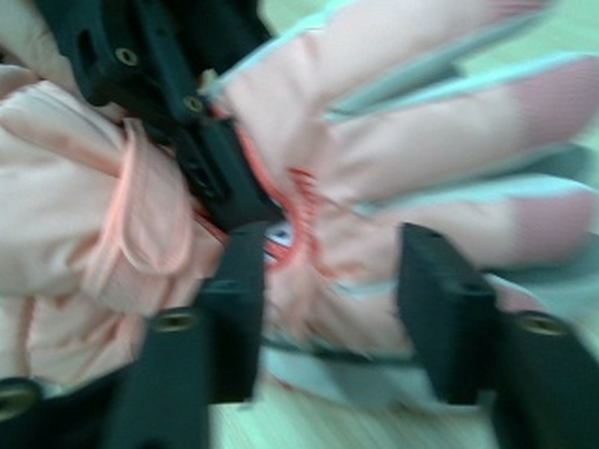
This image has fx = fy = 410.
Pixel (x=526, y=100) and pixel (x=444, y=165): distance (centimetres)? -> ~2.2 centimetres
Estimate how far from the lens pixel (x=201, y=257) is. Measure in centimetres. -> ~12.9 centimetres
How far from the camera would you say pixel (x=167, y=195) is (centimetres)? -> ~12.4 centimetres
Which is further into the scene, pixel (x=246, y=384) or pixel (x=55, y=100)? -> pixel (x=55, y=100)
